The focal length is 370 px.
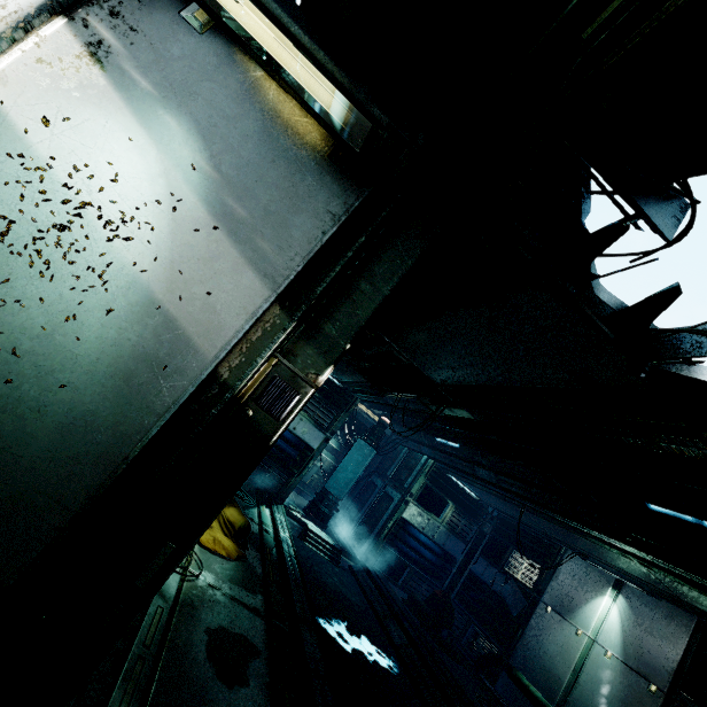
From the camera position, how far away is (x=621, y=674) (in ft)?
27.2

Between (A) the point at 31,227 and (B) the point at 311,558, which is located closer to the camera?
(A) the point at 31,227

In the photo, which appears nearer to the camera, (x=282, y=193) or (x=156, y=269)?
(x=156, y=269)

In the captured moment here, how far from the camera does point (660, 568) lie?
22.1 feet

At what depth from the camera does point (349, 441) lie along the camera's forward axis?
1667 centimetres

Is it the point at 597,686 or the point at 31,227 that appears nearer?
the point at 31,227

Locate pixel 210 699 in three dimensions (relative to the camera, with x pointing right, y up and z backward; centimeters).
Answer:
(-134, -324, -345)

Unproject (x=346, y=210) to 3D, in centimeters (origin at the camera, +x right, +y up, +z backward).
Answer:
(-4, 81, -208)

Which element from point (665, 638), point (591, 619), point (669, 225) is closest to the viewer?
point (669, 225)

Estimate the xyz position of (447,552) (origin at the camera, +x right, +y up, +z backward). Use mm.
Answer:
(3571, -7609, -14009)

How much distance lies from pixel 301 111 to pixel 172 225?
96 cm

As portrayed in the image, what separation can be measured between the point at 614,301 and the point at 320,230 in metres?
2.41

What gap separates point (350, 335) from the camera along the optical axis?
2043 millimetres

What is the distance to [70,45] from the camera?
175cm

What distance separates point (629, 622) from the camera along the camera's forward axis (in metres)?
8.79

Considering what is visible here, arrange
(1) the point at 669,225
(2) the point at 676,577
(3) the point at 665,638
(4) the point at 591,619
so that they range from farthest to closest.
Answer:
(4) the point at 591,619 → (3) the point at 665,638 → (2) the point at 676,577 → (1) the point at 669,225

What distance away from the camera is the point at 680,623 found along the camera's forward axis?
8.07 metres

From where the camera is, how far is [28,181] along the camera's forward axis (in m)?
1.57

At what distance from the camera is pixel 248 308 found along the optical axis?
1.90 meters

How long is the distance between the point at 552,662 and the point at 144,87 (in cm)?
1357

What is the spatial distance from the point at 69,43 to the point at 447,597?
14677 millimetres

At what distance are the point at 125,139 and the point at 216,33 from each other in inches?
30.3

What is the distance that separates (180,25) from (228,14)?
0.25 m
